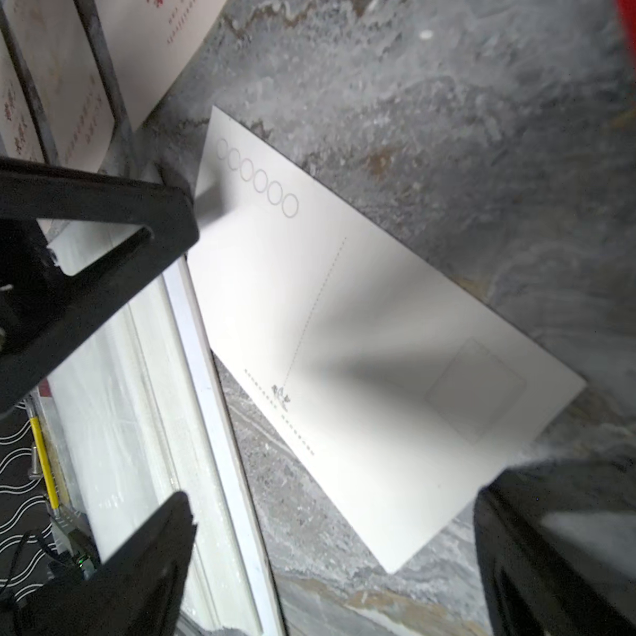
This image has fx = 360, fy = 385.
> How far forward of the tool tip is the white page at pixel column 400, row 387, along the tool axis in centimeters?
Around 2.1 cm forward.
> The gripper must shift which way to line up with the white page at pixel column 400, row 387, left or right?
Right, no doubt.
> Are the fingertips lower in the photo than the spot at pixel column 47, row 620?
No.
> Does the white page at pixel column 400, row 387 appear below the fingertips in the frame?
No.
